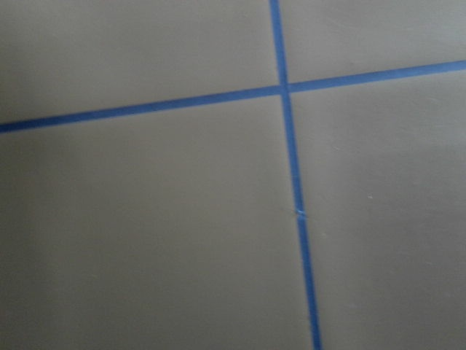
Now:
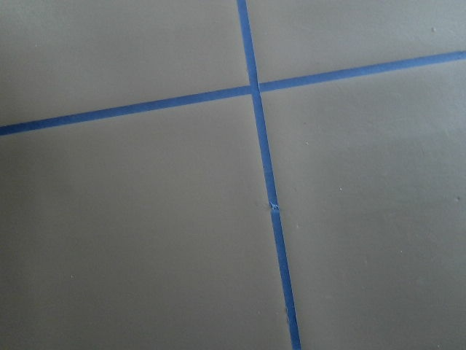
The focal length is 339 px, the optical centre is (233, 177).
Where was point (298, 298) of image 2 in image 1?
[321, 306]
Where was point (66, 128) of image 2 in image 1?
[87, 125]
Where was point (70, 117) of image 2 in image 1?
[91, 113]
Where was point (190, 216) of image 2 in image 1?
[212, 219]
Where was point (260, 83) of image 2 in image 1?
[289, 83]
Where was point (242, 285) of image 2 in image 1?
[264, 291]
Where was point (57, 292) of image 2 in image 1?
[75, 291]
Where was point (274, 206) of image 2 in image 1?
[300, 212]
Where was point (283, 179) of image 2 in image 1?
[310, 184]
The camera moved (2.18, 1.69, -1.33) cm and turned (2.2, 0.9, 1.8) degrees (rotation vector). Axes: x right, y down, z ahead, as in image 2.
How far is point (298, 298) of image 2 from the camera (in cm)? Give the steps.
Match in image 1: (321, 306)
Lens distortion: small
With the camera's turn undone = (321, 306) rotated by (-2.2, -0.9, -1.8) degrees = (321, 318)
Parallax in x = 321 - 298 = 23 px
Pixels from centre = 321 - 233 = 88 px
Depth = (focal length * move right - pixels from centre * move ahead) / parallax = (339 * 2.18 - 88 * (-1.33)) / 23 = (739.02 - (-117.04)) / 23 = 856.06 / 23 = 37.2 cm
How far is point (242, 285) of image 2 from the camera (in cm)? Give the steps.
Match in image 1: (264, 291)
Lens distortion: small
With the camera's turn undone = (264, 291) rotated by (-2.2, -0.9, -1.8) degrees = (263, 305)
Parallax in x = 263 - 242 = 21 px
Pixels from centre = 263 - 233 = 30 px
Depth = (focal length * move right - pixels from centre * move ahead) / parallax = (339 * 2.18 - 30 * (-1.33)) / 21 = (739.02 - (-39.9)) / 21 = 778.92 / 21 = 37.1 cm
